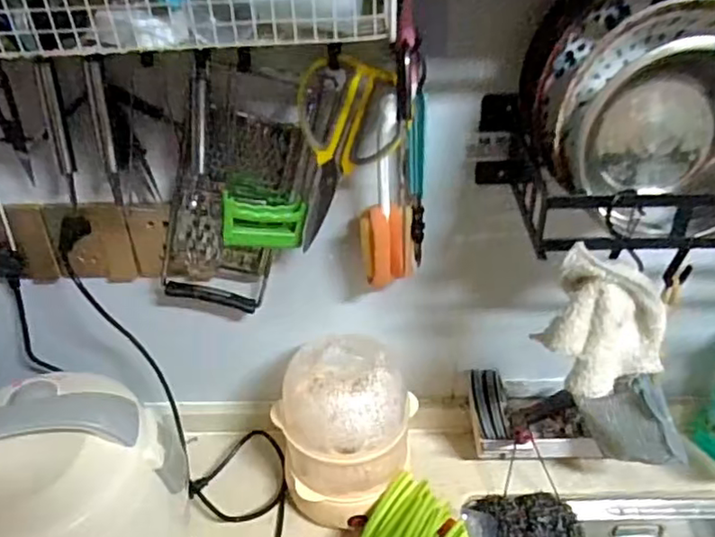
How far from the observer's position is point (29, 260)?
0.653m

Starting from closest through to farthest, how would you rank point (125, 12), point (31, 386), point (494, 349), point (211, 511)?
1. point (125, 12)
2. point (31, 386)
3. point (211, 511)
4. point (494, 349)

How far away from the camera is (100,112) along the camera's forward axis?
53.8 centimetres

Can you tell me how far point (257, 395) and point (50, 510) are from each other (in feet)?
1.045

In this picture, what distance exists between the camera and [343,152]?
55.0 centimetres

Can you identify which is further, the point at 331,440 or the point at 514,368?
the point at 514,368

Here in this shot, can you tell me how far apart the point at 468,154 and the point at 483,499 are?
1.310 feet

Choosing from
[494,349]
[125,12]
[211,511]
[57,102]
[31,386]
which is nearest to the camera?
[125,12]

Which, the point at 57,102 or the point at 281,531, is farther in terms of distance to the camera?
the point at 281,531

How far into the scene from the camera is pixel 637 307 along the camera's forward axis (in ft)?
1.613

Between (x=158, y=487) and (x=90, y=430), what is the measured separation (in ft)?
0.274

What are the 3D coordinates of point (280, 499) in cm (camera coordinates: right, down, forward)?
(-9.0, 27.0, 72.5)

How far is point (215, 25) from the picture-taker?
0.390 m

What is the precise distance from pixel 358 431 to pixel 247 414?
0.793ft

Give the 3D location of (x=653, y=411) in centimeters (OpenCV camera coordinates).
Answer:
(27.9, 13.5, 58.6)

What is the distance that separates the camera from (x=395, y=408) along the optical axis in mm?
633

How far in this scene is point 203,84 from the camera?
1.749ft

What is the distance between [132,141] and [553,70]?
1.245 ft

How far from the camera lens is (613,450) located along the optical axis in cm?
64.0

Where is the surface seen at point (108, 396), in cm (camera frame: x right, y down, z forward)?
(-23.6, 12.2, 58.9)

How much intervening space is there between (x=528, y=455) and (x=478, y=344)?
13.8cm

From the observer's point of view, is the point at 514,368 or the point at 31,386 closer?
the point at 31,386

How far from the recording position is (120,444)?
0.551 meters
